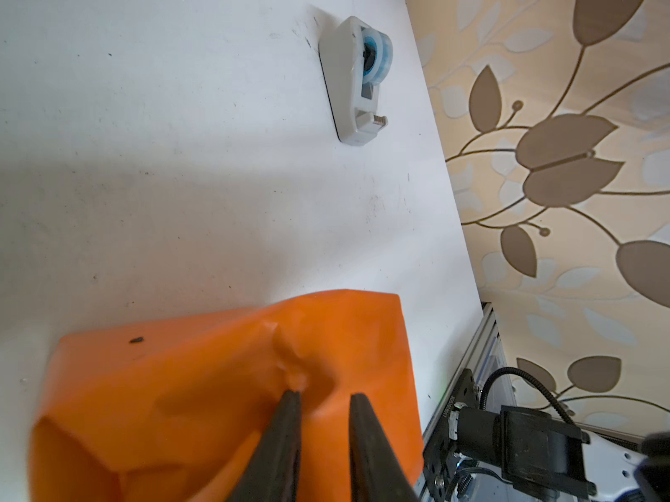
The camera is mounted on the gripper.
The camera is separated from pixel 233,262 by 218 mm.
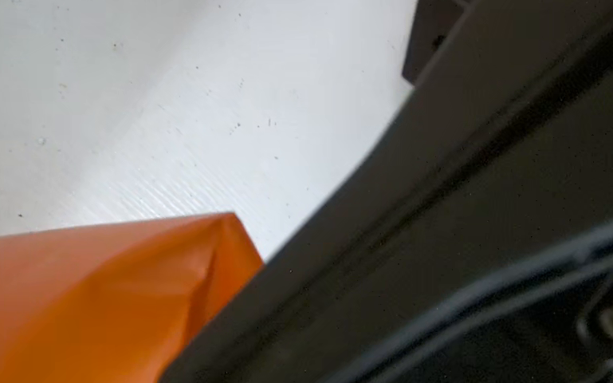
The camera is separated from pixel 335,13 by 394 mm.
